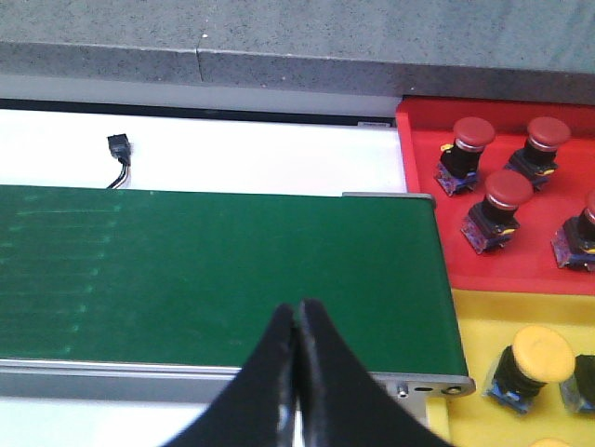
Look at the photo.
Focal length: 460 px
> the depth at the point at (x=413, y=302)? Roughly is fine. Spell it out.
three hundred twenty-nine millimetres
> please estimate depth for the point at (x=427, y=246)
Roughly is fine. Spell it out.
three hundred sixty millimetres
> what depth is the point at (x=543, y=126) at
Roughly is fine. Spell it out.
four hundred thirty-nine millimetres
> how far between the point at (x=413, y=302) and the point at (x=117, y=249)
Roughly is fine. Spell it out.
two hundred twenty-six millimetres
